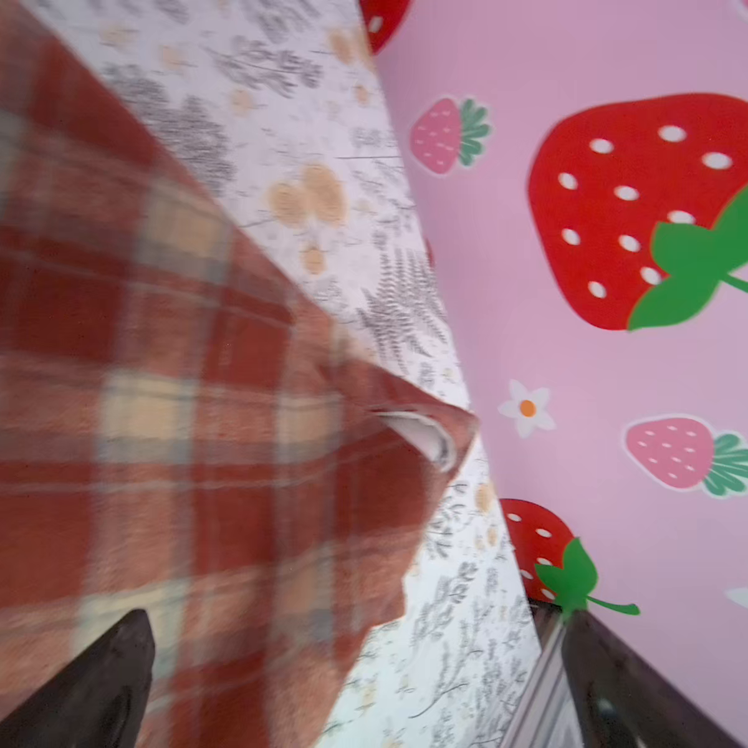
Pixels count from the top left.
| in-plane offset from the gripper axis to the plaid skirt at (38, 388) (metres) | left: 0.135, up: 0.009 |
| camera-to-plaid skirt at (38, 388) distance (metres) | 0.178 |
